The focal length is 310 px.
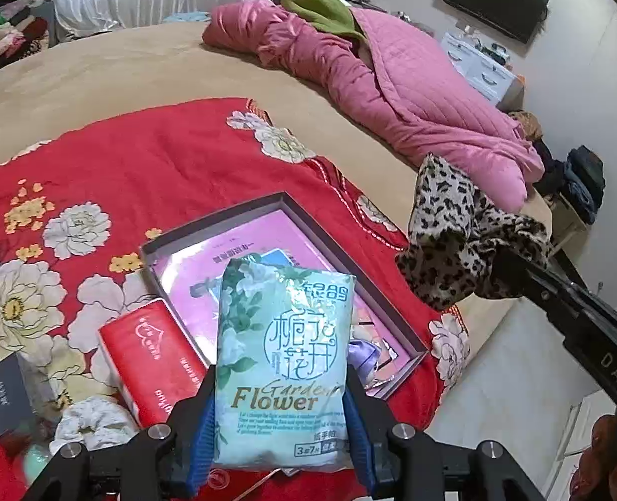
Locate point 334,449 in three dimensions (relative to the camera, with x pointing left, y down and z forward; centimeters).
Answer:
(-1.0, 6.5, 8.5)

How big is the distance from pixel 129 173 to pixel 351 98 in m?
0.573

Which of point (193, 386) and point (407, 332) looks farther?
point (407, 332)

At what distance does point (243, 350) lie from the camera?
94mm

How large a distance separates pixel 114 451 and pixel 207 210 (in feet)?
1.292

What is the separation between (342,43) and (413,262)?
2.988 ft

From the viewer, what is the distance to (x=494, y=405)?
90.0cm

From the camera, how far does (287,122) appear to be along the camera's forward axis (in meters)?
0.658

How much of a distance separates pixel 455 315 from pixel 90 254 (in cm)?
52.6

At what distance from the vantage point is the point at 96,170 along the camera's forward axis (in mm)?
417

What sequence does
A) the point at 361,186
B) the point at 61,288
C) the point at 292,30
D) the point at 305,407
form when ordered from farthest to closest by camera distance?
the point at 292,30, the point at 361,186, the point at 61,288, the point at 305,407

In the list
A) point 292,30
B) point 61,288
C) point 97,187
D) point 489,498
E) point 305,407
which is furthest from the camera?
point 292,30

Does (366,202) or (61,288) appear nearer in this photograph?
(61,288)

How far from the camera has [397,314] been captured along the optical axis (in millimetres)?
364

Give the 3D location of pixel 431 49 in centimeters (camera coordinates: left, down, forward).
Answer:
(-44.2, -72.6, 85.0)

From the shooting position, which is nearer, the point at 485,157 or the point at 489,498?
the point at 489,498

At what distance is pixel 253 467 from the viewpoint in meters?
0.079

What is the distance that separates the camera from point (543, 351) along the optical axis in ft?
3.810

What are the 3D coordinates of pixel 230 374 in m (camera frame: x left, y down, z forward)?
(0.025, 0.039, 0.090)

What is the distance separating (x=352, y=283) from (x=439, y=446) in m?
0.065

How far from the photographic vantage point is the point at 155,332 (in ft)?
0.721

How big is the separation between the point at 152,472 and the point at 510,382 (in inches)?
53.80

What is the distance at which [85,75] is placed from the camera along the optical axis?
0.664 m
